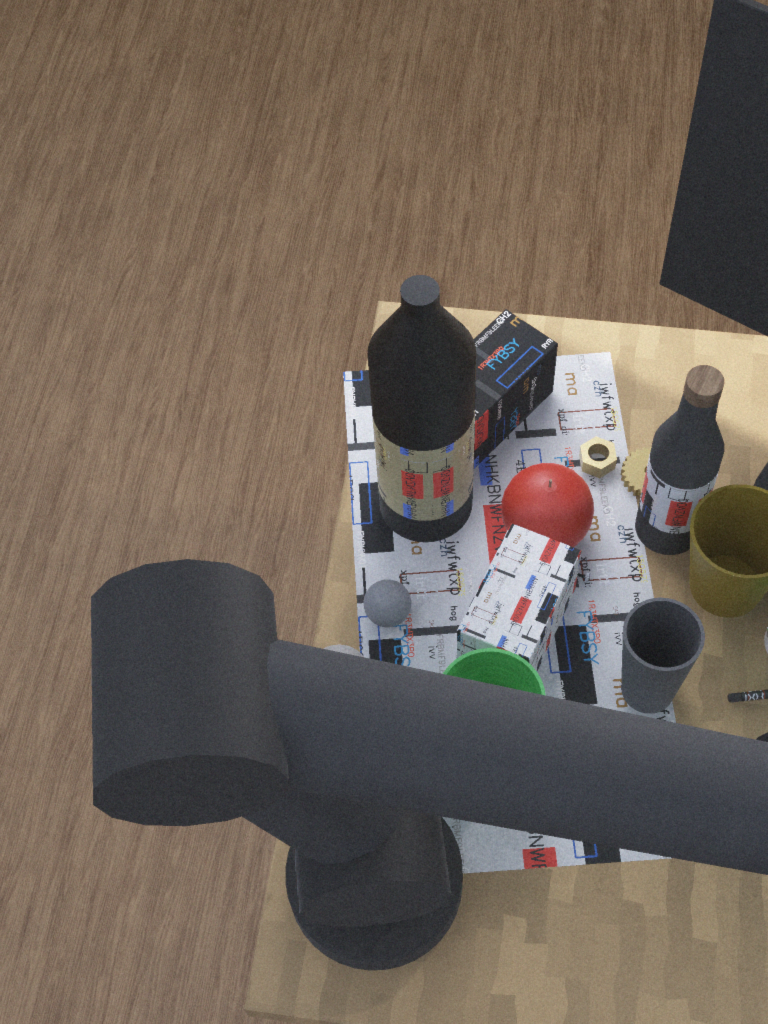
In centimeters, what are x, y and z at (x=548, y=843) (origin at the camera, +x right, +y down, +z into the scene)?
(13.6, 27.3, 118.8)

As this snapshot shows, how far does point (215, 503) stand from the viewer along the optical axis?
227.9cm

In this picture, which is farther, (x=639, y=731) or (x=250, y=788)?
(x=639, y=731)

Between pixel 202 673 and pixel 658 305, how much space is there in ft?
5.962

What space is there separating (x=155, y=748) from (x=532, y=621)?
519mm

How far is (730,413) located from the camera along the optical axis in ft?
4.588

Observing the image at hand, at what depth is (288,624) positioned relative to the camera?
2.165 metres

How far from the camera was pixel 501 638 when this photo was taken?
1.201 meters

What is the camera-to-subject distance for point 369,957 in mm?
1113

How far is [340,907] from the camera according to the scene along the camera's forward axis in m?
1.018

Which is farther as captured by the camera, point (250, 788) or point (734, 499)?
point (734, 499)

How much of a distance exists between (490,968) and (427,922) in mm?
66

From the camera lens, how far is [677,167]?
2.605 m

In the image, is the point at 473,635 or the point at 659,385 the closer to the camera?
the point at 473,635

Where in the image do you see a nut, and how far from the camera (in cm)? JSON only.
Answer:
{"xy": [598, 448], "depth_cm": 137.3}

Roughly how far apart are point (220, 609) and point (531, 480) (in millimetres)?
536

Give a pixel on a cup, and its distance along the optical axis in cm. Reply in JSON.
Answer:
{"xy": [659, 645], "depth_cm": 123.0}

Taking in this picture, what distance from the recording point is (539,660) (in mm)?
1251

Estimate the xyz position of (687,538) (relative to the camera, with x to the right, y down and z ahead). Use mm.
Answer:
(274, 24, 1299)
